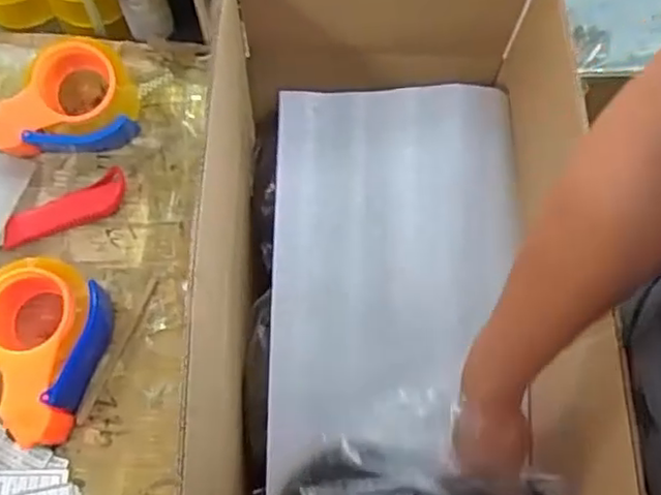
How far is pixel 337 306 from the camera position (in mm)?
769

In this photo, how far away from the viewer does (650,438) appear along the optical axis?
490 mm

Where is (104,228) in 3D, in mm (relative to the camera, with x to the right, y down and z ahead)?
(-226, -19, 682)

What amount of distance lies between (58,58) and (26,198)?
145mm

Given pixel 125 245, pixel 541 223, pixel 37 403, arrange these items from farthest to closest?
pixel 125 245, pixel 37 403, pixel 541 223

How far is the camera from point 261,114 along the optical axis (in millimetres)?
866

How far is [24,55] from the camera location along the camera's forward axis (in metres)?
0.710

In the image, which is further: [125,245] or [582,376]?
[125,245]

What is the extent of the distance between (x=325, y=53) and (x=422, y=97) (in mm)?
124

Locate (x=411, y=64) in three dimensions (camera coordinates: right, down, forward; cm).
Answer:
(9.4, -21.2, 79.3)

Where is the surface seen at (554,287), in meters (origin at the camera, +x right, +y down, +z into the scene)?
(0.158, 0.028, 0.481)

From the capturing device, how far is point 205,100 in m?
0.712

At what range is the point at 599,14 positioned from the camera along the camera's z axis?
870 mm

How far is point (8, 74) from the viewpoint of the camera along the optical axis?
709 millimetres

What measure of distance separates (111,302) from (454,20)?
17.56 inches

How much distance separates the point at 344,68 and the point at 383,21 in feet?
0.339

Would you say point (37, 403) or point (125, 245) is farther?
point (125, 245)

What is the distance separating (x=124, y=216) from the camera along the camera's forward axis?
68.4 cm

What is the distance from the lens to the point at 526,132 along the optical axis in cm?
75.9

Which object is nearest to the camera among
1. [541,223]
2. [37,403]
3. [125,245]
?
[541,223]

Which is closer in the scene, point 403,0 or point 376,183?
point 403,0

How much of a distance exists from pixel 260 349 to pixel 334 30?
0.355m

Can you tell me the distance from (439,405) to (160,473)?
0.255m
